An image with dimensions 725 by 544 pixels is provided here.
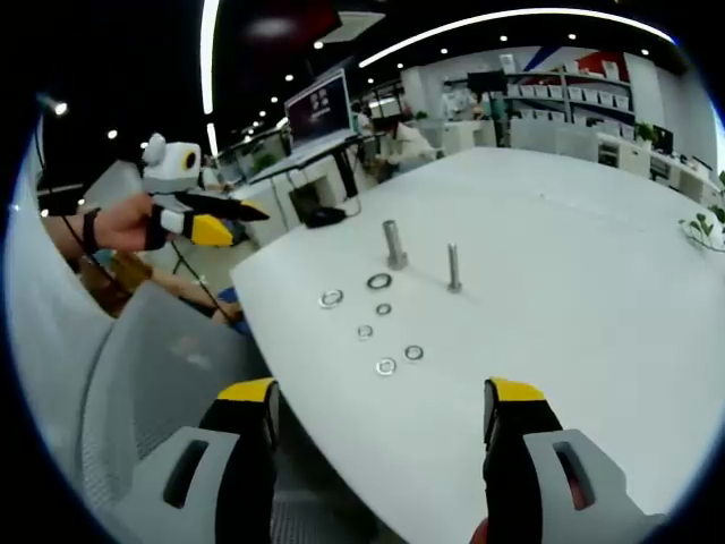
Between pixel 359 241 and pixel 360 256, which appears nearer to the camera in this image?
pixel 360 256

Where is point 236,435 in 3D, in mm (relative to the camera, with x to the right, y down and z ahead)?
(-64, 75, 80)

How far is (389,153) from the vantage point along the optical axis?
2.22 m

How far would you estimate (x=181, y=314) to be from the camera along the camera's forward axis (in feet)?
0.79

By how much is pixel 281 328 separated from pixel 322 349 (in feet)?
0.27

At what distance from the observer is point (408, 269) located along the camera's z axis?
1.106 feet

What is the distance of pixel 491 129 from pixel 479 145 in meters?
0.40

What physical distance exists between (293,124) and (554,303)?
3.398 ft

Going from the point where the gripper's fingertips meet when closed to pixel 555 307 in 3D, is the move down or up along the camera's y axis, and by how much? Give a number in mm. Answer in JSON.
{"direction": "up", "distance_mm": 27}

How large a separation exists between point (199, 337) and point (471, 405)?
0.32m

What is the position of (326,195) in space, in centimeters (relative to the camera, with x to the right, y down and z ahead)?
(-46.6, -82.8, 233.5)

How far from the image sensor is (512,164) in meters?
0.66

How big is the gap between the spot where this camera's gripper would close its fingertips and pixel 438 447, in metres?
0.08

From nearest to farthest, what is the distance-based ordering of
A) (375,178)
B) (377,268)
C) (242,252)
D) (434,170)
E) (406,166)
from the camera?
(377,268), (434,170), (406,166), (375,178), (242,252)

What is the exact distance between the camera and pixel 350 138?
65.3 cm

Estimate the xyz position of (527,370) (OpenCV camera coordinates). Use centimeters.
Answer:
(13.6, 8.3, 16.8)

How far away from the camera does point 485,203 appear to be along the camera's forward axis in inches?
17.78

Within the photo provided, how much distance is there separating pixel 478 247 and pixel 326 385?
279mm

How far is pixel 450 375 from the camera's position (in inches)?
7.55

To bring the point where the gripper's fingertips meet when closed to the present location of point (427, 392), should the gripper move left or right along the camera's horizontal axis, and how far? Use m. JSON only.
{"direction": "right", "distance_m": 0.043}

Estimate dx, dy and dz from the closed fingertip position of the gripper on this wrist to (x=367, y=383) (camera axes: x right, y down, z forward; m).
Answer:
(-0.008, 0.038, 0.083)

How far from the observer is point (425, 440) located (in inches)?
5.94

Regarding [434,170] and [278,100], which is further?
[278,100]

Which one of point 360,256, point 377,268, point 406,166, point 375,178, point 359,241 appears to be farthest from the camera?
point 375,178

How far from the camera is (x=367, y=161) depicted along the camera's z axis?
240.1 cm

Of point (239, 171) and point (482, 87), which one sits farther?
point (239, 171)

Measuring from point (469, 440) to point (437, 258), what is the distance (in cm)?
24.8
